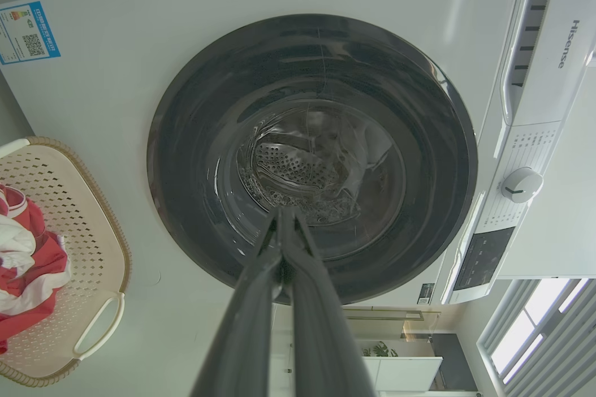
How is the knob positioned relative to the camera? Give its x, y, z in inches, where the axes are x right, y up, z forward.
[13.8, 1.3, 15.3]
Estimate where the washer is relative to the camera in 3D, returning x, y, z in inches with axes x right, y up, z forward.
[-10.0, 5.8, 15.1]
